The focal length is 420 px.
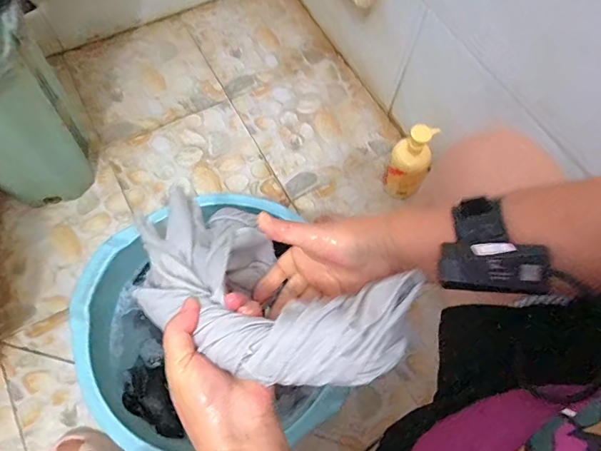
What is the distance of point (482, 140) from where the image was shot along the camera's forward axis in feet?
1.406

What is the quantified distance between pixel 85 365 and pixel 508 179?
0.581 meters

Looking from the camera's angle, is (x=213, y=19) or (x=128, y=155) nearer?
(x=128, y=155)

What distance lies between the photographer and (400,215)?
35.4cm

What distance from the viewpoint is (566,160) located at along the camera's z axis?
0.627 metres

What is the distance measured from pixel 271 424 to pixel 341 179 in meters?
0.688

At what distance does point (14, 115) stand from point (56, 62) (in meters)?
0.452

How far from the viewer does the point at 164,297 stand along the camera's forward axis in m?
0.325

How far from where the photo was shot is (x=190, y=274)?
33.6 cm

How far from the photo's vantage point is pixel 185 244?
0.370 meters

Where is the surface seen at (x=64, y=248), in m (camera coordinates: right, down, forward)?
(-0.467, 0.046, 0.836)

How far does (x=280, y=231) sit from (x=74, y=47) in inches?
37.97

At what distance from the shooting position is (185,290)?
0.326 metres

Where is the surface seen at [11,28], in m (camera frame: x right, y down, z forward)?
(-0.396, -0.270, 0.578)

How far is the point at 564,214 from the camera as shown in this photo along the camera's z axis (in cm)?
30.6

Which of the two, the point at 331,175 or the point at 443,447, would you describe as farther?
the point at 331,175

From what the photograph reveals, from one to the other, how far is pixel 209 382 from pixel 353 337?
102mm

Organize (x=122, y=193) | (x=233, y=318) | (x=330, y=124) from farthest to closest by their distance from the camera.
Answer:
1. (x=330, y=124)
2. (x=122, y=193)
3. (x=233, y=318)

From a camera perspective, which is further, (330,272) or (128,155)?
(128,155)

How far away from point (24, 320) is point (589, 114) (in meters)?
0.976

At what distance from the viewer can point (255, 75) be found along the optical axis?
1043mm

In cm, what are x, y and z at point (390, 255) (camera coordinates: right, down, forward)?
(7.5, 2.5, 35.0)

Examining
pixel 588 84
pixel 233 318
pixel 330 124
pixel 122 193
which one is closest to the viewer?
pixel 233 318
